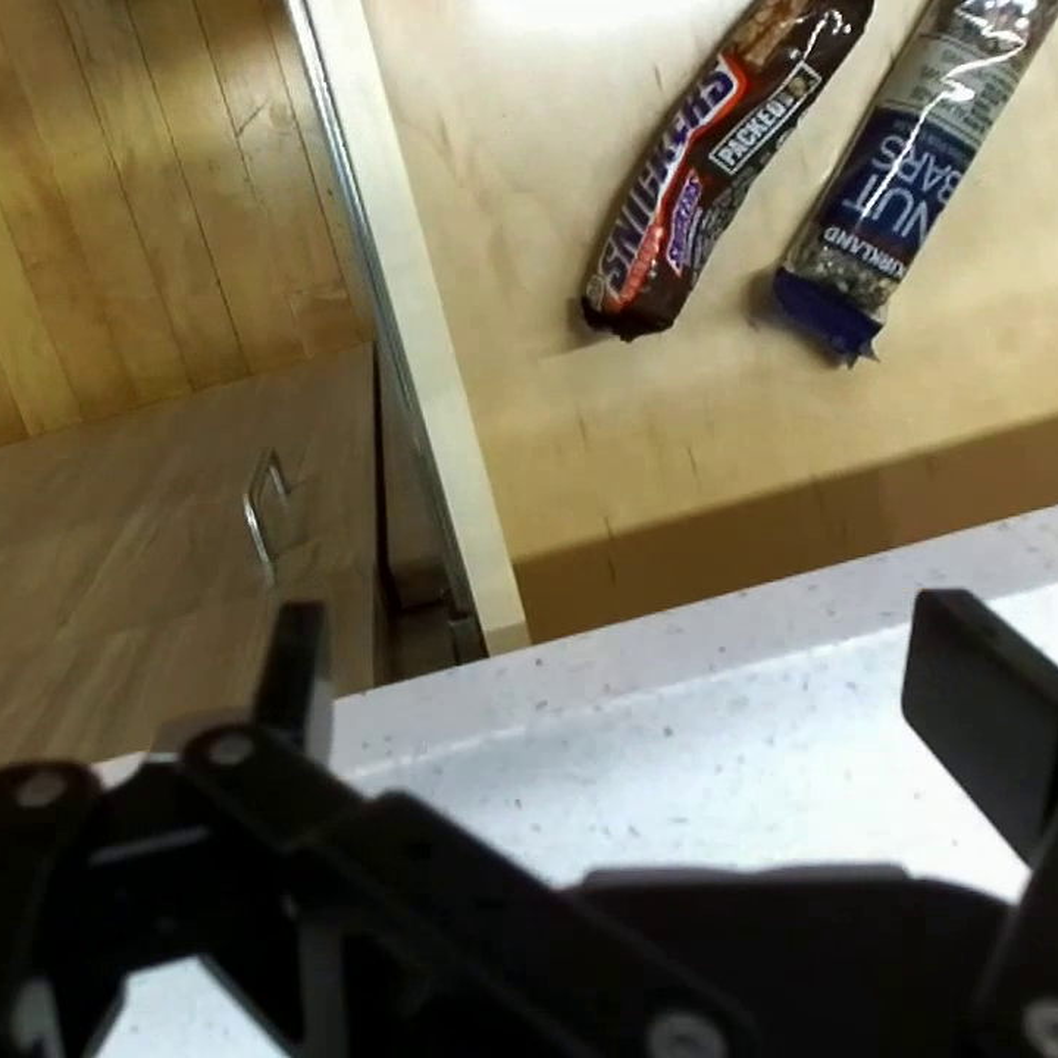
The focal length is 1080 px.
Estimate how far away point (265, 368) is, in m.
1.052
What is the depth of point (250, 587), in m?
0.479
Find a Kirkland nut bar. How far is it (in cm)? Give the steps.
Position in the image: (908, 178)
Endpoints: (858, 129), (959, 183)
Size in pixels = √((959 - 858)² + (183 - 129)²) = 115 px
Physical size ≈ 3.6 cm
Depth = focal length × physical size / size in pixels = 1080 × 3.6 / 115 = 33.8 cm
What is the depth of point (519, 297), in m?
0.359
